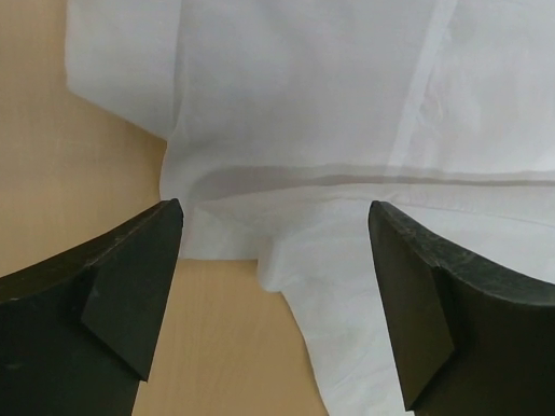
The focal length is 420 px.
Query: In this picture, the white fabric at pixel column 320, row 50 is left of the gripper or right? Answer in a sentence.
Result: Pretty sure it's right.
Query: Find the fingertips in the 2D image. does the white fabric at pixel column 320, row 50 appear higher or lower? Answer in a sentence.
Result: In the 2D image, the white fabric at pixel column 320, row 50 appears higher than the fingertips.
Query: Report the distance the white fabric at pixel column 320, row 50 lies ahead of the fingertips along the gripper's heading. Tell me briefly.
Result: 2.4 in forward.
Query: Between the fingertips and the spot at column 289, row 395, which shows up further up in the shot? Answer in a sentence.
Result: In the shot, the fingertips appear further up.
